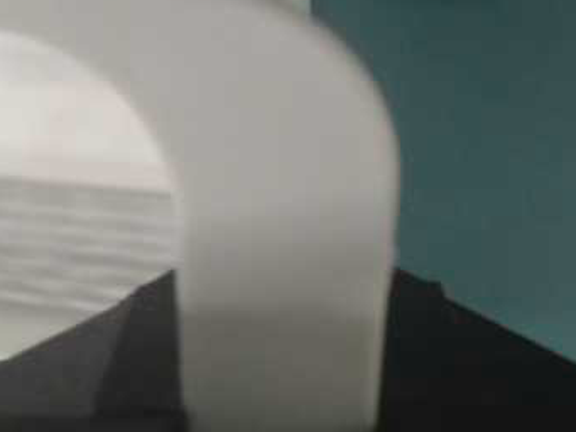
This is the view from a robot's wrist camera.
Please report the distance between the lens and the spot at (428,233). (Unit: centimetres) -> 21.8 centimetres
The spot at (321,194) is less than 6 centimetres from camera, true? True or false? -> false
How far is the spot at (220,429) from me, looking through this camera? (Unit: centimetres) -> 10.1 centimetres
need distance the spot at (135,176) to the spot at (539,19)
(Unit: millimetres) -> 83 millimetres
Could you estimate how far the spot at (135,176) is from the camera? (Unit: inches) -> 8.7 inches
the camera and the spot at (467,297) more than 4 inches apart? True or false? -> true
